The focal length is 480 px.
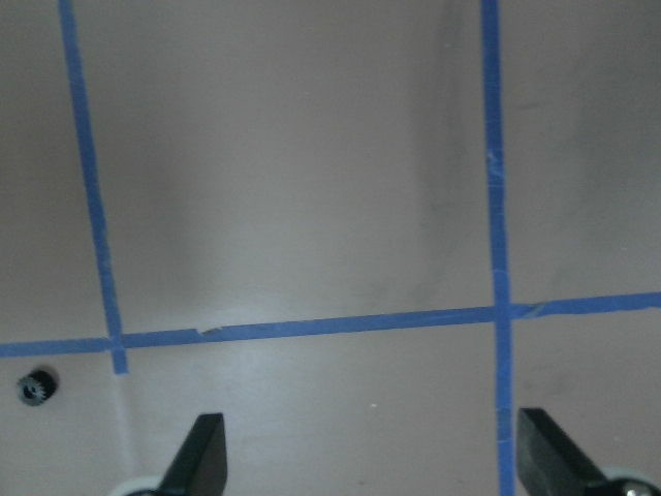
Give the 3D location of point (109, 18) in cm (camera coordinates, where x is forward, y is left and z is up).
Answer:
(28.2, 13.1, 13.6)

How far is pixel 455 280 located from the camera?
29.3 centimetres

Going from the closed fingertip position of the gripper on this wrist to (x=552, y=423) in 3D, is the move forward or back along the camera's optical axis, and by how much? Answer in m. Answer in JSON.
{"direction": "back", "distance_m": 0.028}

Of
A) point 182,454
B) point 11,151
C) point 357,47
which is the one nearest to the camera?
point 182,454

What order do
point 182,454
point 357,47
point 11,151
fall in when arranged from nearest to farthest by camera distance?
point 182,454
point 357,47
point 11,151

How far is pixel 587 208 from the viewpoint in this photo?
0.919 ft

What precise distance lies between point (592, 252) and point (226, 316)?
8.91 inches

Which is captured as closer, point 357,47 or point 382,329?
point 357,47

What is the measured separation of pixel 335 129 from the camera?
0.283 metres

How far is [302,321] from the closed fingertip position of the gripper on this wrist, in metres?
0.147

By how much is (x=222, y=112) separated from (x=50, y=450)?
0.859 feet

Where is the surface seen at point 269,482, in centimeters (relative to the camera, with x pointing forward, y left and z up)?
(32.4, 4.3, -15.8)

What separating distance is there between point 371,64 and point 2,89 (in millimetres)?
226

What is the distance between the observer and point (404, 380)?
30.6 cm

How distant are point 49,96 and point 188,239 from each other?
12.1 cm

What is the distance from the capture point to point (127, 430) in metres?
0.326

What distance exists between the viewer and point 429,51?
27.2 cm

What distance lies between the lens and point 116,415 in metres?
0.325

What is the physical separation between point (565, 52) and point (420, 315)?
0.172m

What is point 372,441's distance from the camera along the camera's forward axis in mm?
314

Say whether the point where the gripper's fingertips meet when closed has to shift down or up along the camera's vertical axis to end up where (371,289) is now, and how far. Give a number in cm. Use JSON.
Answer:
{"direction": "up", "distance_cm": 3.2}

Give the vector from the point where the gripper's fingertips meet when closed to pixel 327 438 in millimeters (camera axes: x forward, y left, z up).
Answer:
(156, 15, -68)

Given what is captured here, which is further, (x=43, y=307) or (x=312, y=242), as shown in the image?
(x=43, y=307)

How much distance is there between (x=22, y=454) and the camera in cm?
33.5

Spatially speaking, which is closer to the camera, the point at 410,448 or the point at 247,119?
the point at 247,119

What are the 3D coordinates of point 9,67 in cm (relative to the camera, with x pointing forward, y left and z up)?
(29.1, 19.7, 11.0)

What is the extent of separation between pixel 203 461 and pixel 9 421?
29.2cm
